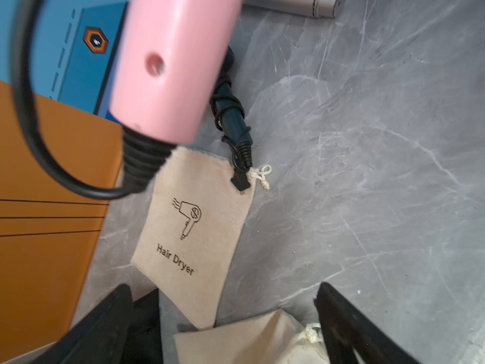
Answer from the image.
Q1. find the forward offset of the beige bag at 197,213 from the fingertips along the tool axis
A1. 218 mm.

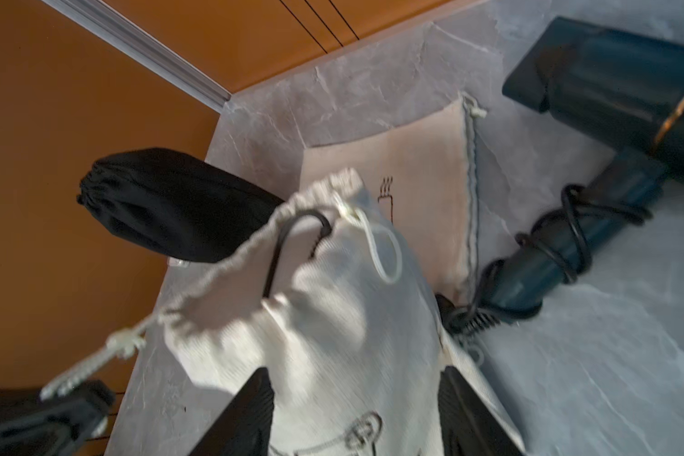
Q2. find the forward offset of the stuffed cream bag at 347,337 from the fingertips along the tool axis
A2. 47 mm.

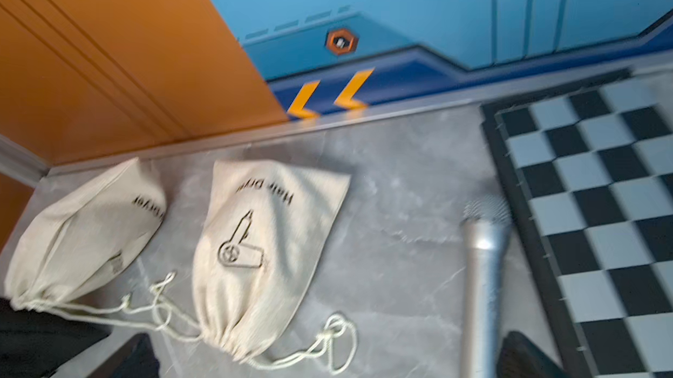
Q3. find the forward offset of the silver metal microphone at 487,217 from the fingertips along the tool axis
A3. 231 mm.

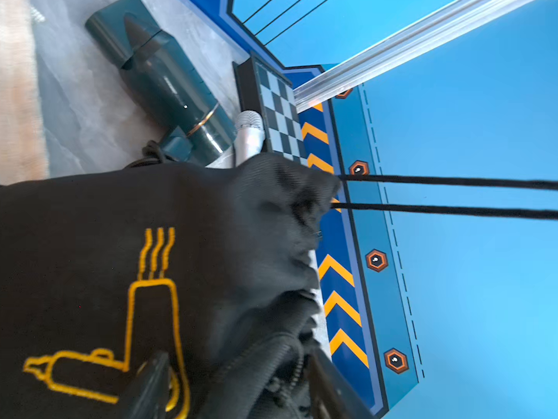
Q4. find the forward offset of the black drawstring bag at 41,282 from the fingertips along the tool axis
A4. 19 mm.

